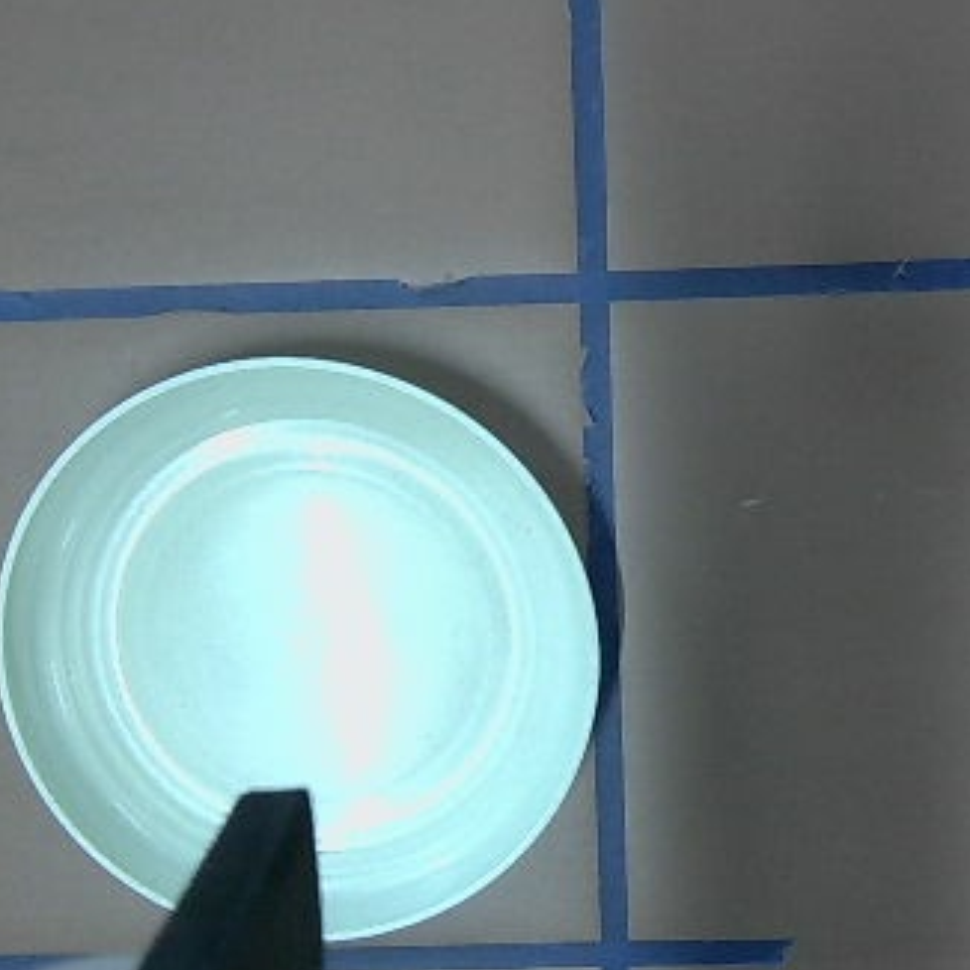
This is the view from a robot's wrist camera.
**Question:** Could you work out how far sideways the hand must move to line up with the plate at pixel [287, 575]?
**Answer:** 133mm to the left

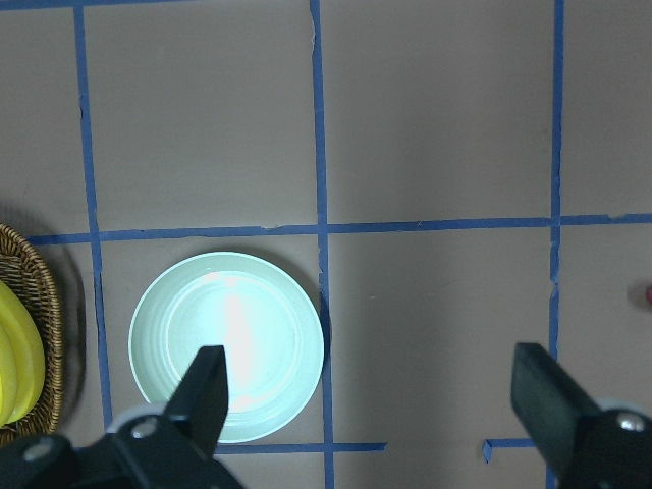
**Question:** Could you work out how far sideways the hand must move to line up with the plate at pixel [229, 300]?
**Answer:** 126mm to the left

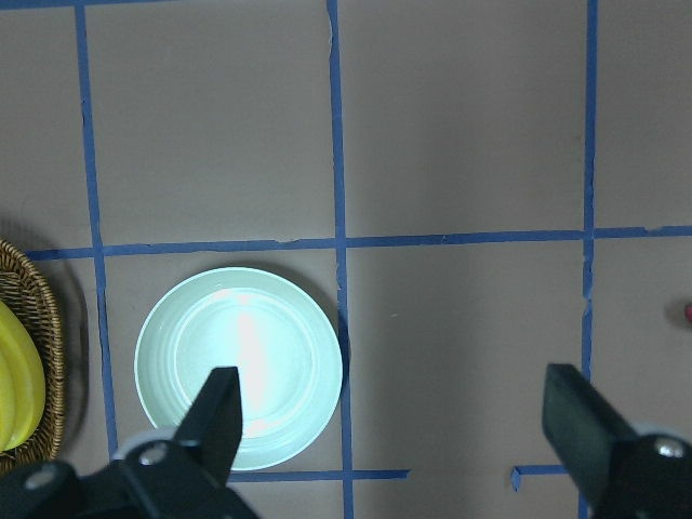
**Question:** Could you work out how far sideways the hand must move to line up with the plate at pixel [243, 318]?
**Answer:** 126mm to the left

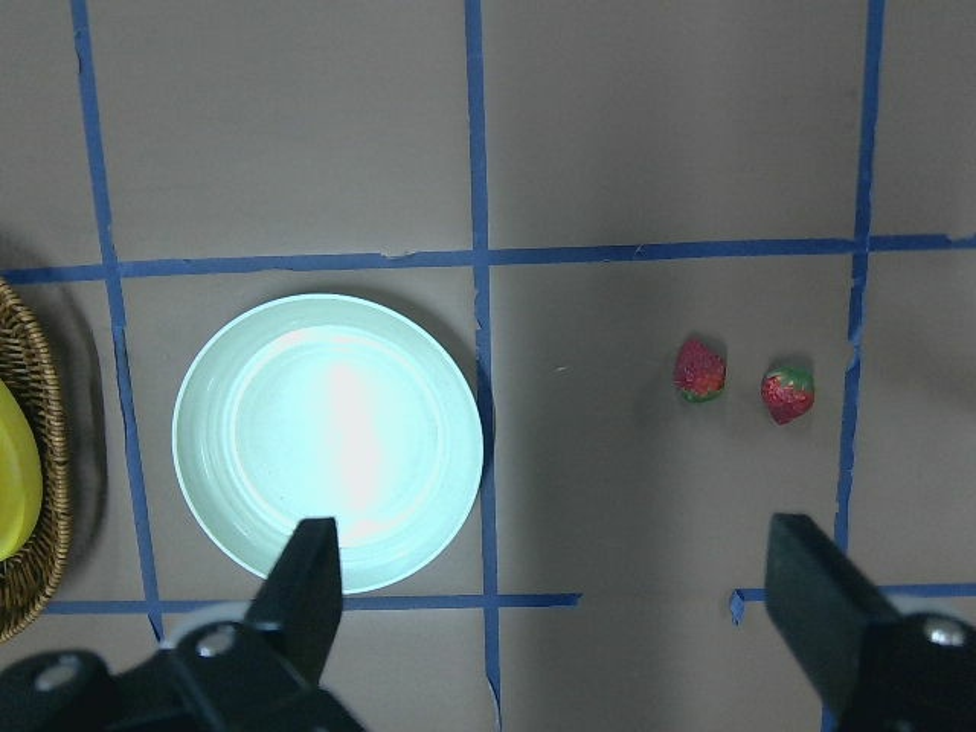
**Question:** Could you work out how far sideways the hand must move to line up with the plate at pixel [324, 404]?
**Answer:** 133mm to the left

